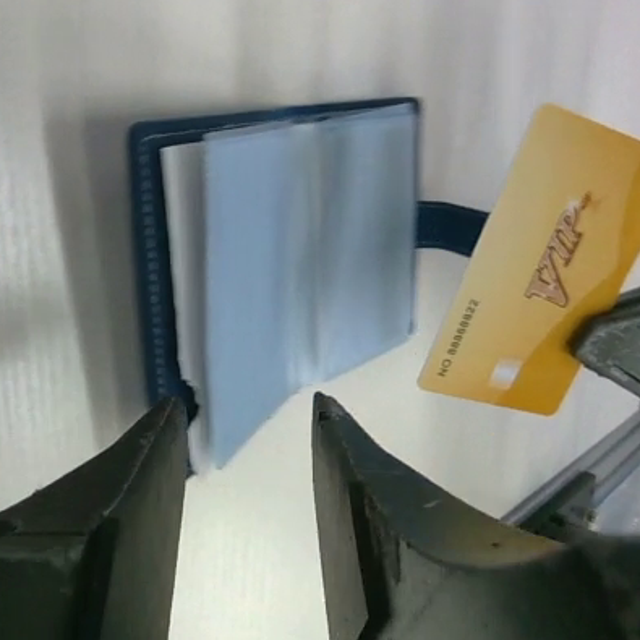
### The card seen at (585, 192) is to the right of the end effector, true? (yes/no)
Yes

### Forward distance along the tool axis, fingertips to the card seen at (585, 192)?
0.064 m

